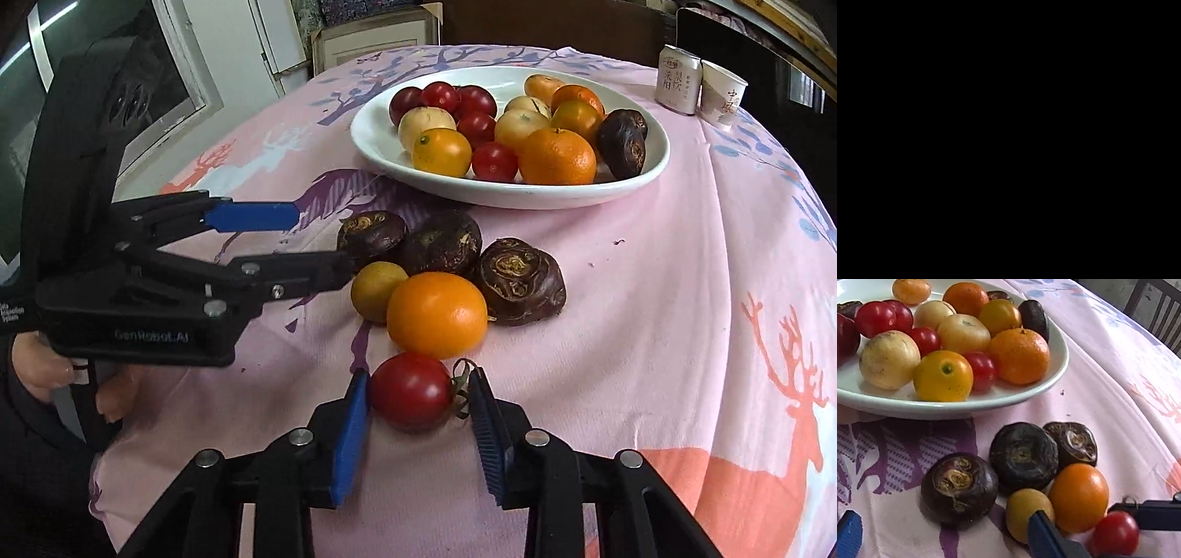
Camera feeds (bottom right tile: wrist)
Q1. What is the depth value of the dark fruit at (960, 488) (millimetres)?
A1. 129 millimetres

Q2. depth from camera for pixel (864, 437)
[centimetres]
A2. 15.4 centimetres

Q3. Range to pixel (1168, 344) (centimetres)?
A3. 84.0 centimetres

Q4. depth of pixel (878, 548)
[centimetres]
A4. 11.3 centimetres

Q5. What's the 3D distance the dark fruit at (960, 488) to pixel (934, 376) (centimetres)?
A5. 6.4 centimetres

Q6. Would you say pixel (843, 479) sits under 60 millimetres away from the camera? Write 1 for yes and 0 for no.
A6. 0

